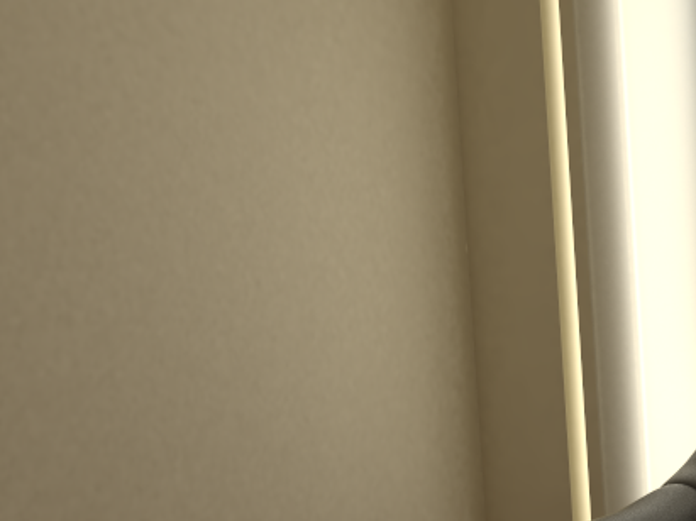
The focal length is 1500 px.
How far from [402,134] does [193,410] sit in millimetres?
1215

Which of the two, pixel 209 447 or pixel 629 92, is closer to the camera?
pixel 209 447

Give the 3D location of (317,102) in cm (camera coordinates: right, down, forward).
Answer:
(-9, -47, 447)

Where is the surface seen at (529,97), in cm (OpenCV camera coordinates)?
(58, -52, 479)

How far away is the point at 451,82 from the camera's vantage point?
495 cm

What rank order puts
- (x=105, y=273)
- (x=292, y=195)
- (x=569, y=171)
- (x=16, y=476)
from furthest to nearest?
(x=569, y=171) > (x=292, y=195) > (x=105, y=273) > (x=16, y=476)

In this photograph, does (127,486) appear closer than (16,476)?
No

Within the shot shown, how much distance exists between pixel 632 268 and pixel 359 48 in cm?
107

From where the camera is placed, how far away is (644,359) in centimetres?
453

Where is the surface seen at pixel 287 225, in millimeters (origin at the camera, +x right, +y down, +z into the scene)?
(-173, -99, 4343)

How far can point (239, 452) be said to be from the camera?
13.6 feet

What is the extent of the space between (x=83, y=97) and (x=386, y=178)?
3.84 ft

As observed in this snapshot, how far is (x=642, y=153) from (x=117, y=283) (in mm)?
1644

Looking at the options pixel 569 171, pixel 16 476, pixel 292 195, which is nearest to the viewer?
pixel 16 476

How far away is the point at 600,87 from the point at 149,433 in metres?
1.75

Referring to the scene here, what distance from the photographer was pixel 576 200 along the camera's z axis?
4.68 metres

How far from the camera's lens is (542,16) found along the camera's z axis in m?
4.75

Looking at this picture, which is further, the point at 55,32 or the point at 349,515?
the point at 349,515

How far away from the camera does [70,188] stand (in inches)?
149

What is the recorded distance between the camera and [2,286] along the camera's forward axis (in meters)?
3.62

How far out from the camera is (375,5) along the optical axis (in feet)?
15.4

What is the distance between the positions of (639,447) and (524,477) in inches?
18.6

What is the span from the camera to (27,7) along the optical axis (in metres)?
3.72
